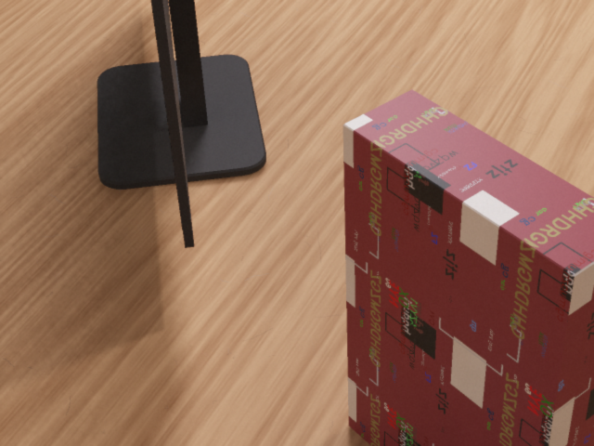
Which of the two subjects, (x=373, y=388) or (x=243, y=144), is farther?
(x=243, y=144)

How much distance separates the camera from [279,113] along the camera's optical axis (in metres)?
1.247

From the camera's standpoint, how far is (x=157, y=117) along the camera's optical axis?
1.233 meters

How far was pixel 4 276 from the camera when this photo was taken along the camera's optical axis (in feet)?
3.494

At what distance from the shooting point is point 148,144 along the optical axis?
1.197m

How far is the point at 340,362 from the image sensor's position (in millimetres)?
966

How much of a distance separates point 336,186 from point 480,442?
0.430 m

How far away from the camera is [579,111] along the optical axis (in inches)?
48.34

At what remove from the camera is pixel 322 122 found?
123.2cm

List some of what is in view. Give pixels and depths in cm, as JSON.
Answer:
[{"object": "monitor", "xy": [206, 122], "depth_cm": 121.6}]

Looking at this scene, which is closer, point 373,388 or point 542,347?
point 542,347

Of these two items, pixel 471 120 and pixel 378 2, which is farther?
pixel 378 2

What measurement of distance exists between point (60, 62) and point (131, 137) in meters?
0.196

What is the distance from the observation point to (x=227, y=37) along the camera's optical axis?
1.372 meters

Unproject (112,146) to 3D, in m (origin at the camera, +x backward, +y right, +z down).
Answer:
(-1.197, -0.189, -0.079)

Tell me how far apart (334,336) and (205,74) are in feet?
1.387

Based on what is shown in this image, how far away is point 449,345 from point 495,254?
0.102m

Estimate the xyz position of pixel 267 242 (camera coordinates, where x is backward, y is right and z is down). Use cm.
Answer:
(-108.6, -2.7, 1.9)
